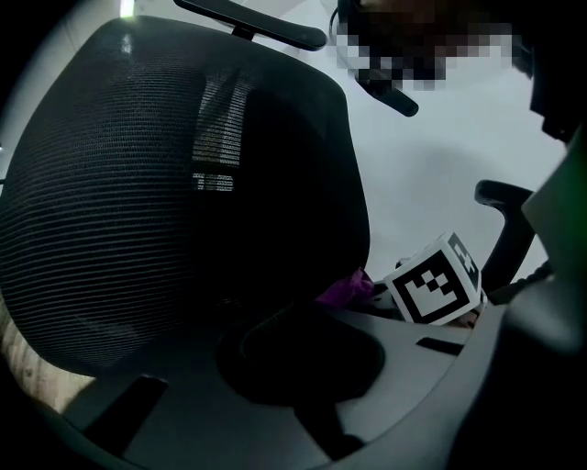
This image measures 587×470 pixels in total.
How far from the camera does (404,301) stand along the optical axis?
3.44 inches

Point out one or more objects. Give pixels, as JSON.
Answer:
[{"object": "headrest", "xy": [267, 23]}]

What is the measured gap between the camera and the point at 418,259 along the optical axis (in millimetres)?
86

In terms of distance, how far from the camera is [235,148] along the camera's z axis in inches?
5.02
